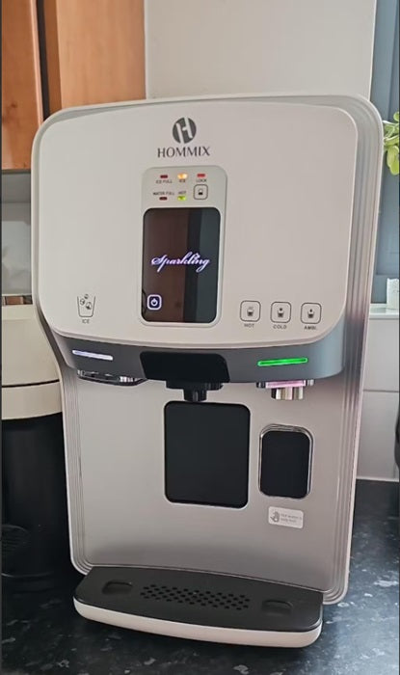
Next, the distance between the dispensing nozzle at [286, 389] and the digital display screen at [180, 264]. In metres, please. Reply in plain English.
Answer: Straight-line distance, the dispensing nozzle at [286, 389] to the digital display screen at [180, 264]: 0.150 metres.
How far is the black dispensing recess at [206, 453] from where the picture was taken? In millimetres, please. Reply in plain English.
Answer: The black dispensing recess at [206, 453] lies at roughly 849 millimetres from the camera.
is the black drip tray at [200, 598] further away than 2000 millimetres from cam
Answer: Nope
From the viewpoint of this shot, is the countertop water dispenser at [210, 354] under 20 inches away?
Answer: Nope
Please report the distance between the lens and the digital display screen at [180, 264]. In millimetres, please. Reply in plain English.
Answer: Relative to the camera, the digital display screen at [180, 264] sits at a depth of 733 millimetres.
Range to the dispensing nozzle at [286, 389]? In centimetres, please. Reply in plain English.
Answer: The dispensing nozzle at [286, 389] sits 77.0 centimetres from the camera.
